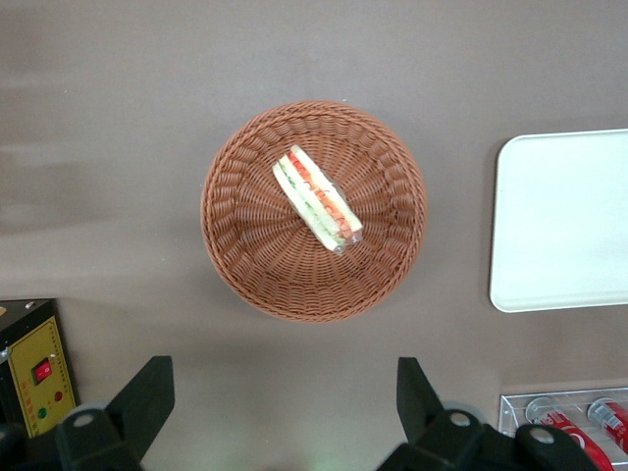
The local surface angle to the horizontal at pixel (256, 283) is 58°.
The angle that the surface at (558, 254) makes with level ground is 1°.
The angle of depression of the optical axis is 76°.
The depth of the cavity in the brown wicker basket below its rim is 4.7 cm.
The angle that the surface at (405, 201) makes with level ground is 62°.
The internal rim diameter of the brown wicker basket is 27.5 cm.
